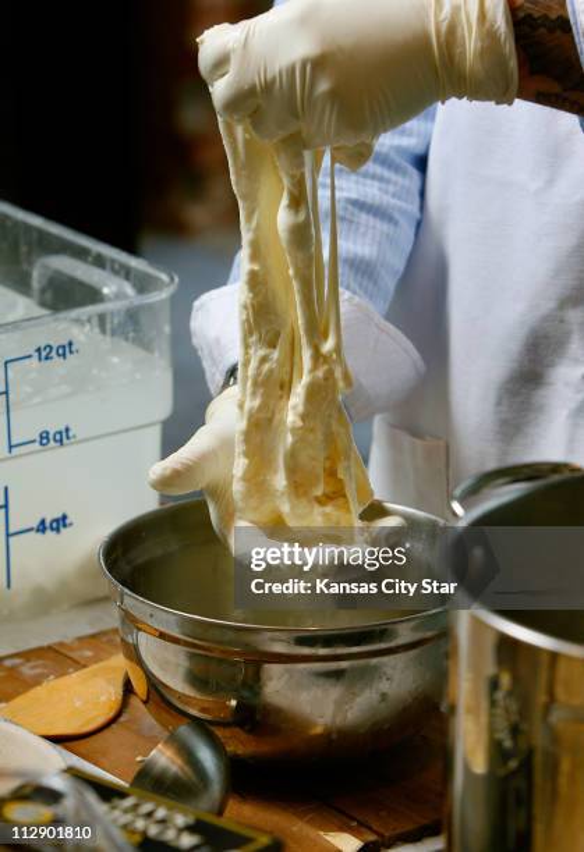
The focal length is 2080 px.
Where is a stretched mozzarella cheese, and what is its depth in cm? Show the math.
Location: (290, 347)
Edge pixels: (271, 146), (304, 525)
Span in the image = √((304 - 271)² + (525 - 146)²) = 380 px
Actual span ≈ 25.3 cm
Depth = focal length · actual span / span in the image = 2080 · 25.3 / 380 = 138.5 cm
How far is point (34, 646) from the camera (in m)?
1.56
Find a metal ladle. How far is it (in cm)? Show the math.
Location: (188, 769)
Edge pixels: (142, 763), (229, 774)
Span in the image = √((229 - 142)² + (774 - 763)²) = 88 px
Actual span ≈ 5.3 cm
Depth = focal length · actual span / span in the image = 2080 · 5.3 / 88 = 125.3 cm
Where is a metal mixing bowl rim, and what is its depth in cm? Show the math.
Location: (254, 625)
Edge pixels: (101, 567), (443, 614)
Span in the image = √((443 - 101)² + (614 - 567)²) = 345 px
Actual span ≈ 21.0 cm
Depth = focal length · actual span / span in the image = 2080 · 21.0 / 345 = 126.6 cm
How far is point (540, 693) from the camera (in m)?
1.02
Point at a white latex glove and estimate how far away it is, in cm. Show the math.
Location: (206, 464)
Edge pixels: (215, 531), (225, 390)
Span in the image = √((225 - 215)² + (531 - 390)²) = 141 px
Actual span ≈ 9.6 cm
Depth = focal length · actual span / span in the image = 2080 · 9.6 / 141 = 141.6 cm
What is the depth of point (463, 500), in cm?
116.8
